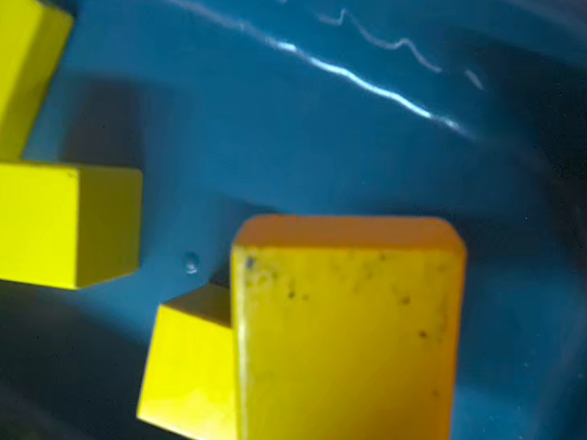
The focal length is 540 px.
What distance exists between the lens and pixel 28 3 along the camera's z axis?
0.163 m

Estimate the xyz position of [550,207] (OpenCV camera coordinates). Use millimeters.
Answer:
(69, -3, 138)

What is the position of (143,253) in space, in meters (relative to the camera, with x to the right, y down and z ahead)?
(-0.046, 0.010, 0.174)

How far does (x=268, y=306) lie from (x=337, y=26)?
0.094 m

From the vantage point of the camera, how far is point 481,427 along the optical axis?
145 mm

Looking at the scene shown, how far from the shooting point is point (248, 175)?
0.535ft

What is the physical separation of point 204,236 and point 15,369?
7.9cm

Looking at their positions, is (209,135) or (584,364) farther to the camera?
(209,135)

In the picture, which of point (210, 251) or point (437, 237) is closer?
point (437, 237)

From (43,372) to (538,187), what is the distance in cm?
16.3

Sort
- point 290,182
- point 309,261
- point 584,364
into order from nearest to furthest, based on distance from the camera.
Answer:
point 309,261
point 584,364
point 290,182

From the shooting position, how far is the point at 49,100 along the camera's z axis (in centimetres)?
18.0

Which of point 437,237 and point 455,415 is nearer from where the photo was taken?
point 437,237

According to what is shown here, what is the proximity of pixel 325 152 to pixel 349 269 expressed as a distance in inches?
3.55

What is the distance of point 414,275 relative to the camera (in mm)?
68

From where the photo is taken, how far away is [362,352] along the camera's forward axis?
0.234 ft

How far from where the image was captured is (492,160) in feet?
0.467

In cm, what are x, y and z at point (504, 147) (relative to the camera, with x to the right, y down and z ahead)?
(5.7, -1.8, 14.1)

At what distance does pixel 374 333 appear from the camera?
0.071 metres

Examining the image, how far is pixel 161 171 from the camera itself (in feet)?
0.562

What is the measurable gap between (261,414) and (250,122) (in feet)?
0.336

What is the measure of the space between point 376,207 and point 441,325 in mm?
84

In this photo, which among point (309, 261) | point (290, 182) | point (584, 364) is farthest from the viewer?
point (290, 182)
